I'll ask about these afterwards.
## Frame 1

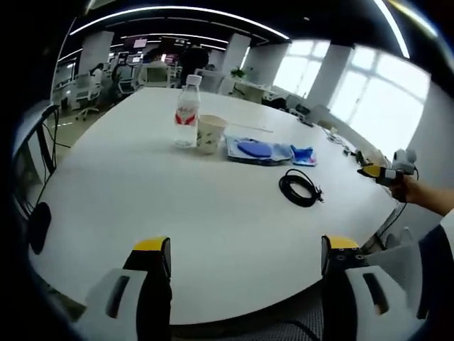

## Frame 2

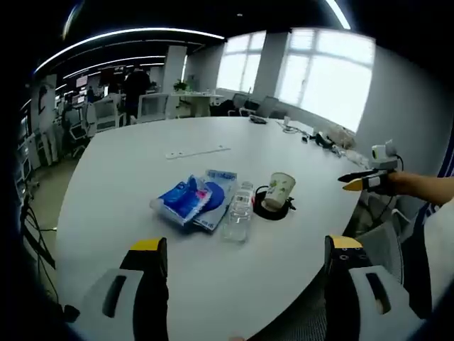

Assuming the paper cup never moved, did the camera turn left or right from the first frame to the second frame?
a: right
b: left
b
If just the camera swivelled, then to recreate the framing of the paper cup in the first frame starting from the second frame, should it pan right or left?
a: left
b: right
b
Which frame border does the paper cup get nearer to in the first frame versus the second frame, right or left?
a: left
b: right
a
